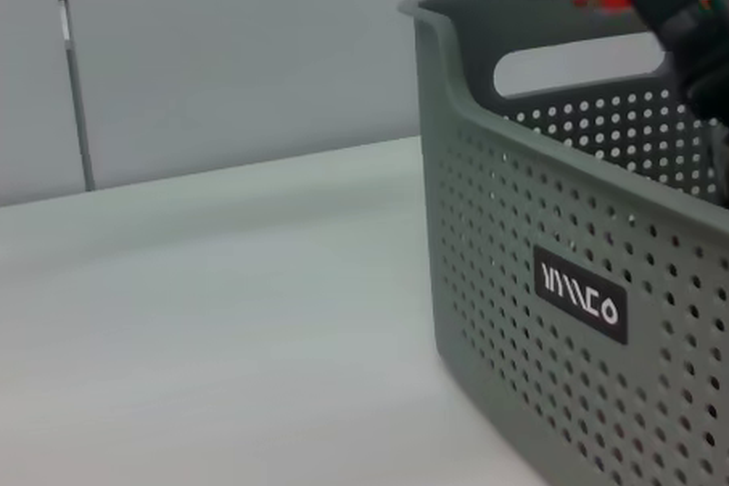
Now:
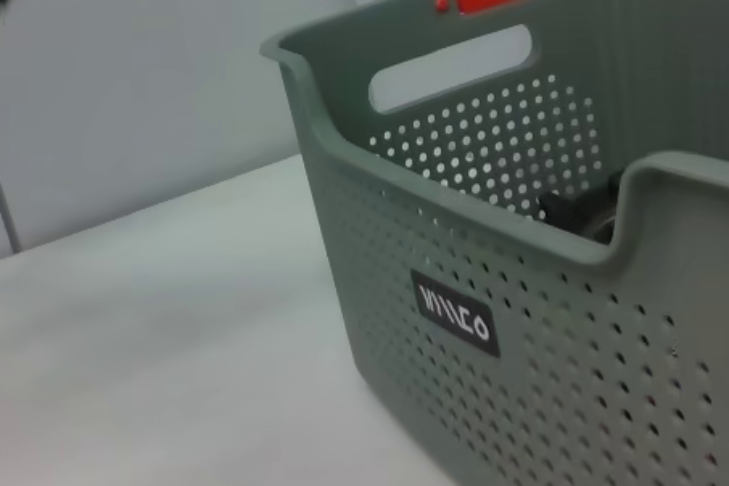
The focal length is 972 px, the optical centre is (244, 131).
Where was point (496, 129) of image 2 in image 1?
[616, 134]
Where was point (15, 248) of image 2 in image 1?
[89, 186]
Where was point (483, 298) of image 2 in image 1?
[619, 280]
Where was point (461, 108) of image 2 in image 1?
[584, 106]
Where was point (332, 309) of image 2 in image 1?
[411, 292]
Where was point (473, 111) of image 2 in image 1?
[596, 112]
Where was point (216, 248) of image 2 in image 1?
[293, 217]
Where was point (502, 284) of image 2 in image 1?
[647, 266]
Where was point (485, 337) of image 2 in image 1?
[612, 321]
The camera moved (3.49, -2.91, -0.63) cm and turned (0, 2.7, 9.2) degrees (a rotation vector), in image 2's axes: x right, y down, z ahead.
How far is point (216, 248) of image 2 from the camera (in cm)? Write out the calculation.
Same point in image 1: (293, 217)
Lens distortion: small
Corrected for the turn = (293, 217) rotated by (0, -2.7, -9.2) degrees = (260, 212)
Shift in x = 260 − 216 = 44 px
Pixels from centre = 260 − 244 = 16 px
Depth = (focal length × move right − pixels from centre × move ahead) ÷ shift = (972 × 3.49 − 16 × (-0.63)) ÷ 44 = (3392.28 − (-10.08)) ÷ 44 = 3402.36 ÷ 44 = 77.3 cm
